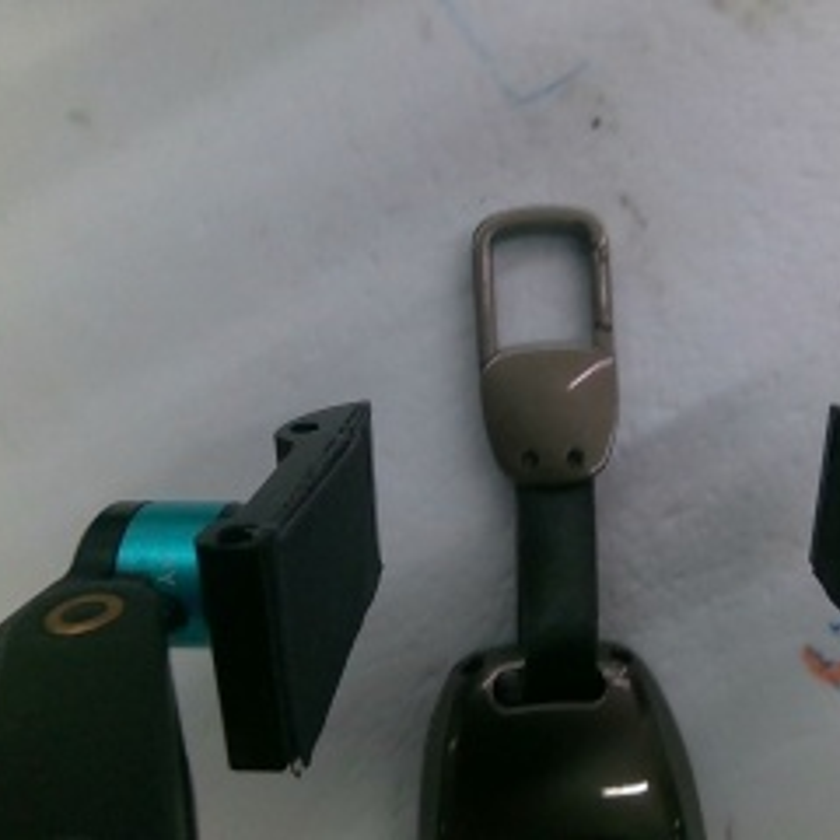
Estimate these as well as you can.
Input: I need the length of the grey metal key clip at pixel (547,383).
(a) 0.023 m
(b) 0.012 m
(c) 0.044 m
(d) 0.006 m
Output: c
